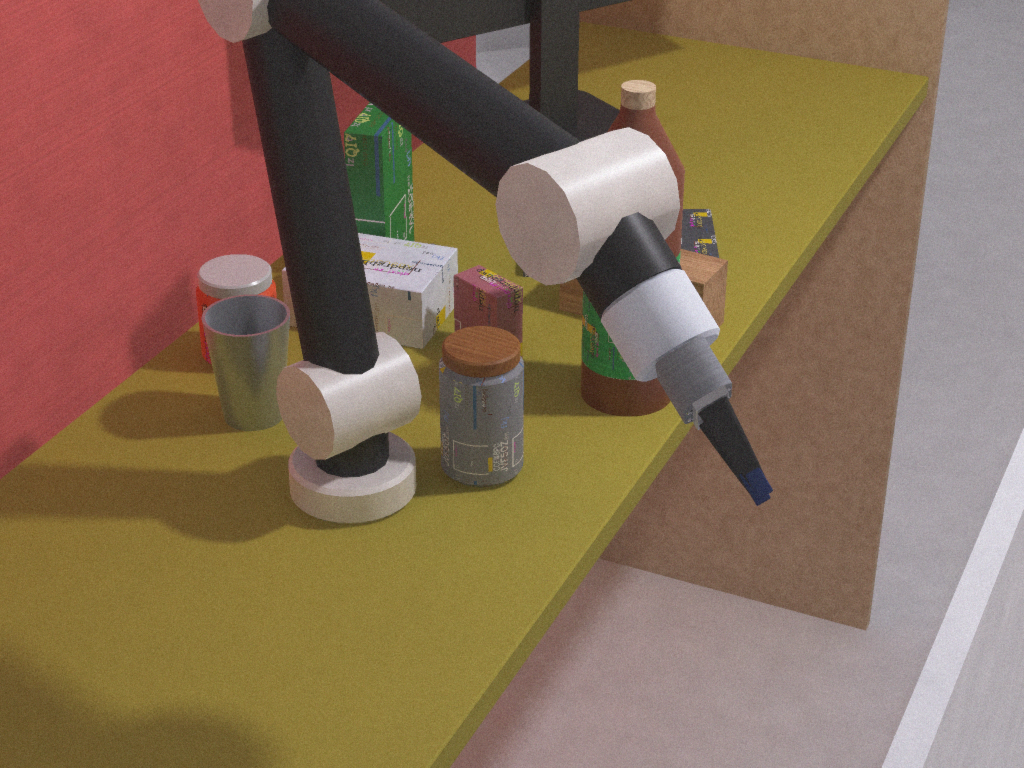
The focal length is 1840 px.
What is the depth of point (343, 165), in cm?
148.7
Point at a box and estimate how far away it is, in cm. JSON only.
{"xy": [380, 175], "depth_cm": 187.6}
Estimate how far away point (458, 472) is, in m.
1.61
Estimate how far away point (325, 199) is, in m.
1.48
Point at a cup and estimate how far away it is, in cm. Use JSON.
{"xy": [248, 357], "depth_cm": 165.1}
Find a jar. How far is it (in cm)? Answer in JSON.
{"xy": [481, 406], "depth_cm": 157.3}
